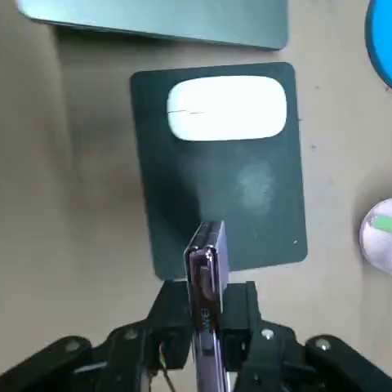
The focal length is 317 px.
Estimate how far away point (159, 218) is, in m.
0.318
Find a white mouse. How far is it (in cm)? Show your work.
Location: (225, 107)
Edge pixels: (167, 110), (287, 106)
Size in the image = sqrt((287 - 167)^2 + (110 - 106)^2) = 120 px
Real size ≈ 11.4 cm
Depth = focal length * real size / size in the image = 317 * 11.4 / 120 = 30.1 cm
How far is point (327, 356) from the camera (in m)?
0.091
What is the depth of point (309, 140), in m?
0.330
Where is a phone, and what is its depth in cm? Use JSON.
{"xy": [208, 261], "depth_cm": 12.0}
